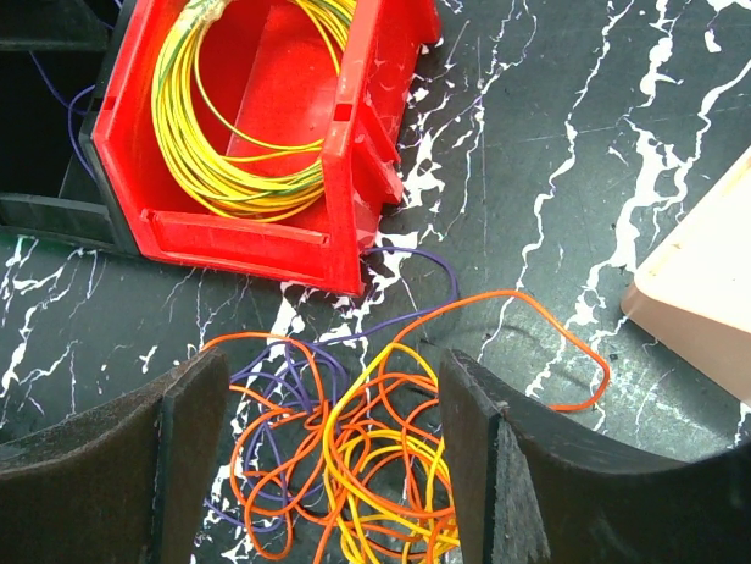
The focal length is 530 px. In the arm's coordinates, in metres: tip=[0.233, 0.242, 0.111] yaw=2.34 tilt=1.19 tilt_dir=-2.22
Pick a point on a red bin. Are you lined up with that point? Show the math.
Red bin: at (274, 86)
Spot straight below the gripper: (416, 395)
Offset right in the picture ≈ -0.071 m
Offset up in the picture ≈ 0.174 m
Picture right, in the arm's axes = (cos(yaw), sin(yaw)) = (cos(2.34), sin(2.34)) = (-0.696, 0.718)
Picture up, in the arm's axes = (-sin(yaw), cos(yaw)) = (-0.718, -0.696)
Move = offset right * picture right + offset up * picture up = -0.071 * (-0.696, 0.718) + 0.174 * (-0.718, -0.696) = (-0.076, -0.172) m
New position = tip + move = (0.233, 0.242) + (-0.076, -0.172) = (0.157, 0.070) m
Distance to move = sqrt((-0.076)^2 + (-0.172)^2) = 0.188 m
Lined up (within 0.02 m)? 0.188 >= 0.02, so no
